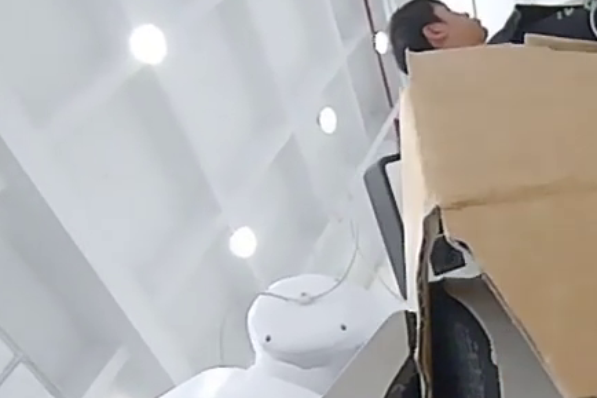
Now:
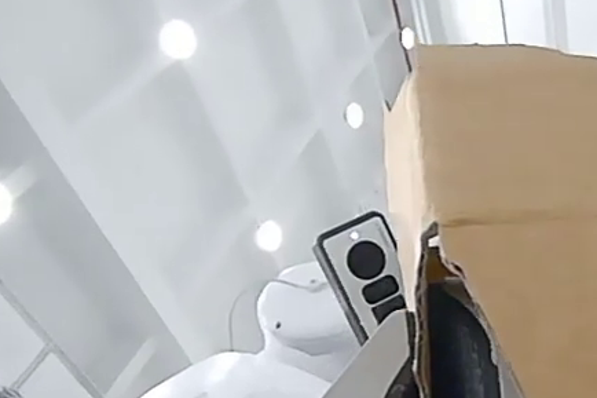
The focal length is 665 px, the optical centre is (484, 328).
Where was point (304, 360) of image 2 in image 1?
[297, 373]
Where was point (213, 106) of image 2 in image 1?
[185, 112]
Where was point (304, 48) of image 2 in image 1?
[276, 53]
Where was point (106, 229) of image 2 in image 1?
[76, 237]
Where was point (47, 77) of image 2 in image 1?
[14, 83]
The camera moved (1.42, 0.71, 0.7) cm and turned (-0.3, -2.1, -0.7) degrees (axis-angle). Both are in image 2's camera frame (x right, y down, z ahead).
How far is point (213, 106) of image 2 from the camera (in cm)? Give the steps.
In image 1: (185, 112)
Lens distortion: small
Without the rotation = (185, 112) rotated by (0.3, 2.1, 0.7) degrees = (216, 108)
Disparity in x = 216 - 213 = 3 px, too small to triangulate
Estimated depth ≈ 459.0 cm
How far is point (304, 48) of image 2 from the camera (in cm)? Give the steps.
In image 1: (276, 53)
Lens distortion: small
Without the rotation = (276, 53) rotated by (0.3, 2.1, 0.7) degrees = (305, 50)
Disparity in y = 50 - 48 = 2 px, too small to triangulate
Estimated depth ≈ 546.3 cm
